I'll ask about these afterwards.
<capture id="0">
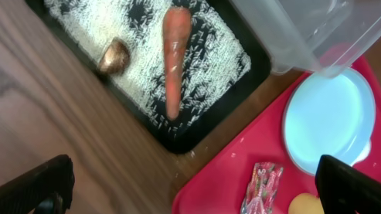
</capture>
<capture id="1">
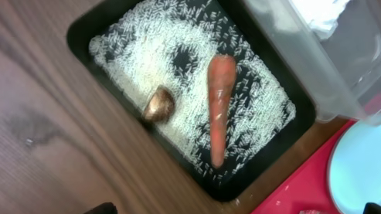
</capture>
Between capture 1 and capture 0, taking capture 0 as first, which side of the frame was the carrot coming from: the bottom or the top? the top
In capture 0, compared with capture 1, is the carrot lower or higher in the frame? higher
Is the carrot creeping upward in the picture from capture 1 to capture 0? yes
